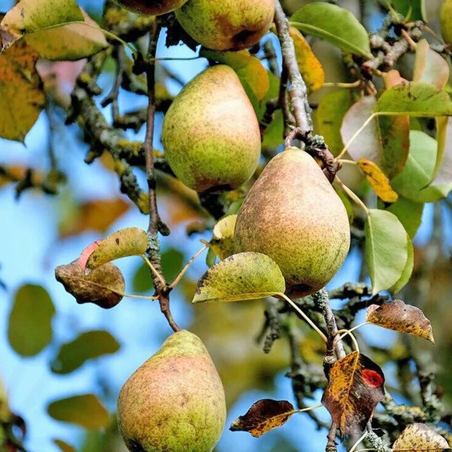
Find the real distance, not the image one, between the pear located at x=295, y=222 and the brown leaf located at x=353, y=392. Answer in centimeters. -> About 10.0 cm
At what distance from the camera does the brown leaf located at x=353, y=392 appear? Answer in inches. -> About 31.2 in
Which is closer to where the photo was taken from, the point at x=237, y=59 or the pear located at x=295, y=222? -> The pear located at x=295, y=222
